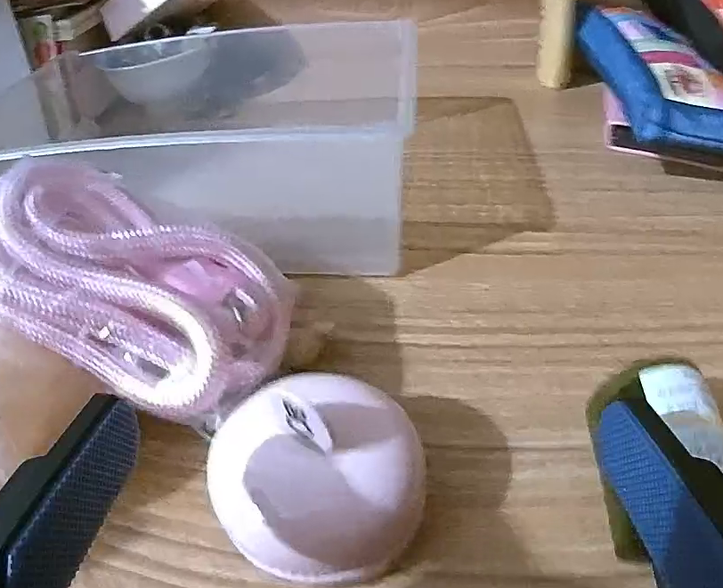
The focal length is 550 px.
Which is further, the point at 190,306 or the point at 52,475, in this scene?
the point at 190,306

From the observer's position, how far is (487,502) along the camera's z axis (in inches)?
6.32

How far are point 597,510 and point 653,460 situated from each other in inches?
3.21

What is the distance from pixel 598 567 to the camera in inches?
5.45

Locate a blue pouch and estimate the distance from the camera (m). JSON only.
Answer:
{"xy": [686, 93], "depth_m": 0.251}

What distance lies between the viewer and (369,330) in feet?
0.725

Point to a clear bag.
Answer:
[117, 298]

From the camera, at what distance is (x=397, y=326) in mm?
222

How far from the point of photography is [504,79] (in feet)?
1.343

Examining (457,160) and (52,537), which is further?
(457,160)

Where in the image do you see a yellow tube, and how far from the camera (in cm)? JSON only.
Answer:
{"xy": [556, 35], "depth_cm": 35.7}

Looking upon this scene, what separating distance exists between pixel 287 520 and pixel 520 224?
192 mm

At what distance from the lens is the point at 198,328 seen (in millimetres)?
153

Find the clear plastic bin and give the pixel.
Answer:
[232, 153]

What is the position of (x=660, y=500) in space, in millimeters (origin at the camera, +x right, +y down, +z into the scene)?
(51, 36, 80)

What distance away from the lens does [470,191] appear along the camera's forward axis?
291 mm

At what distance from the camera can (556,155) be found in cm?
31.4

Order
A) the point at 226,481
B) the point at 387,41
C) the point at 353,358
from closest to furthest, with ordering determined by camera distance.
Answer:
the point at 226,481 → the point at 353,358 → the point at 387,41

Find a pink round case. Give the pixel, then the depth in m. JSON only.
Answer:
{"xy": [317, 478], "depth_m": 0.129}

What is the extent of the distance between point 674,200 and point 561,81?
0.161 metres

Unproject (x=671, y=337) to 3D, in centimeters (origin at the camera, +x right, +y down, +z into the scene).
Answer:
(12.8, 2.0, 20.2)

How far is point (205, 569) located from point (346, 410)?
70 millimetres

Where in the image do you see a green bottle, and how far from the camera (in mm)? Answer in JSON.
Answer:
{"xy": [691, 403], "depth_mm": 133}
